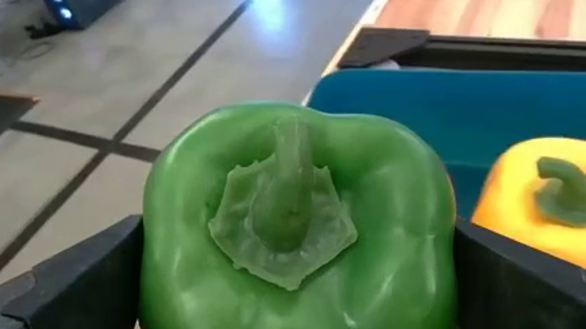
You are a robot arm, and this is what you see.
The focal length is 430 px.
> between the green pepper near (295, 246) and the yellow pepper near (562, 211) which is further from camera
yellow pepper
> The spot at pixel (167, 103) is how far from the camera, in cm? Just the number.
198.0
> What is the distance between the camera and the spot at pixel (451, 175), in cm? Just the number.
26.8
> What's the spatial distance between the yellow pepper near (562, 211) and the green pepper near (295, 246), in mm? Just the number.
121
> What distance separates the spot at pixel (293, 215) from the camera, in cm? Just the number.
8.7
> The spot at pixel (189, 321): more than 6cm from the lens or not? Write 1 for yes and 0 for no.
1
